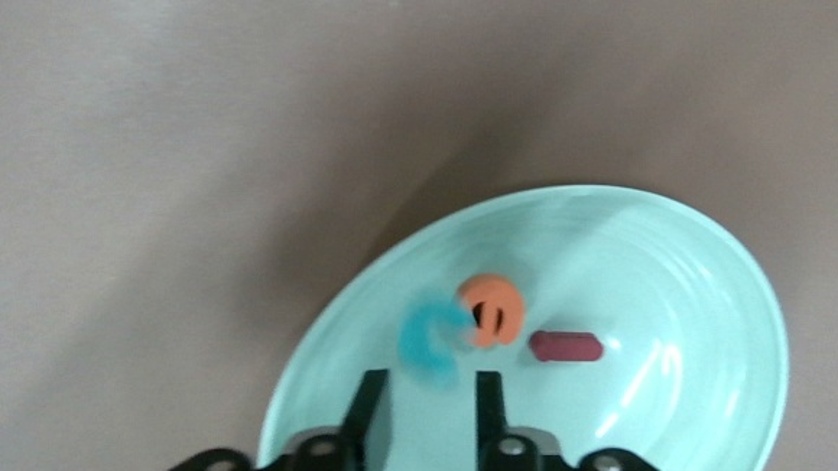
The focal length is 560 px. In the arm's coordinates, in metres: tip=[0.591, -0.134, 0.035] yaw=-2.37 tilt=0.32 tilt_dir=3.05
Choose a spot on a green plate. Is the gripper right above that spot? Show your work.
Green plate: pixel (694, 257)
Going straight down, the gripper lands at: (418, 344)
Offset right in the image ~ 0.099 m
Offset up in the image ~ 0.024 m
Image right, in the arm's axes = (cos(yaw), sin(yaw)) = (cos(-2.37), sin(-2.37)) = (-0.717, -0.697)
Image up, in the arm's axes = (-sin(yaw), cos(yaw)) = (0.697, -0.717)
Move = offset right * image right + offset up * image up = 0.099 * (-0.717, -0.697) + 0.024 * (0.697, -0.717) = (-0.054, -0.086) m
Goal = tip + move = (0.591, -0.134) + (-0.054, -0.086) = (0.537, -0.220) m
Distance to move = sqrt((-0.054)**2 + (-0.086)**2) = 0.102 m
Lined up (within 0.02 m)? 0.102 >= 0.02, so no
